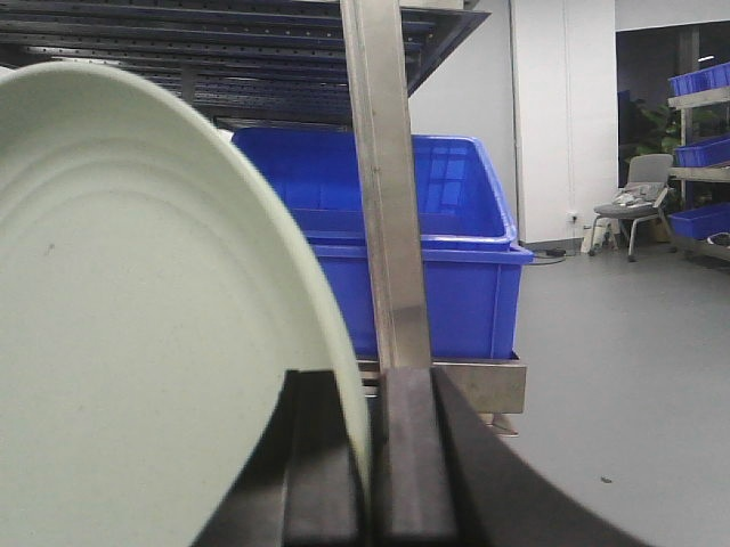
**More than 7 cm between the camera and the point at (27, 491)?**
yes

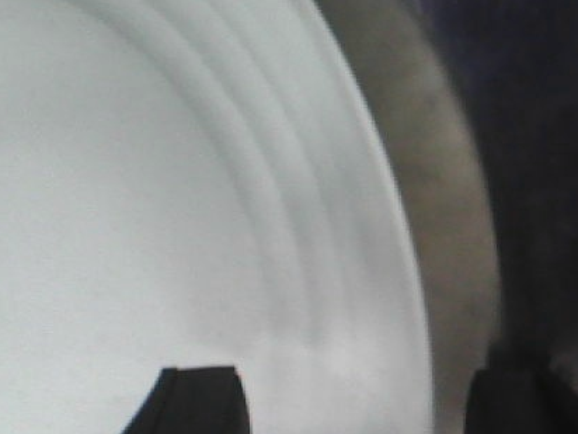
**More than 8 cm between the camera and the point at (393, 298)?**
yes

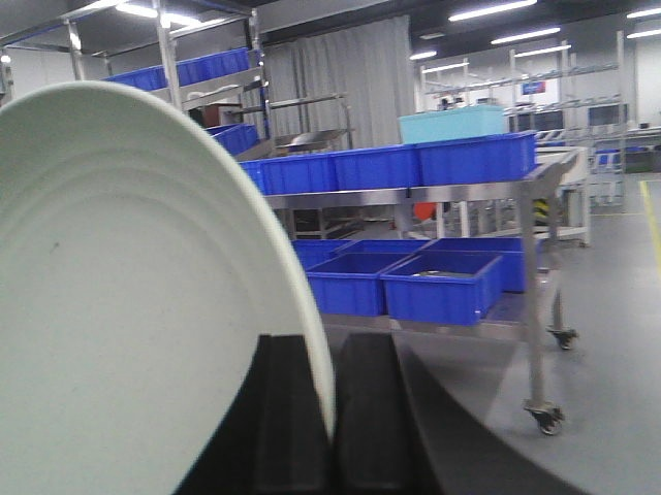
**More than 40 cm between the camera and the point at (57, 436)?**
no

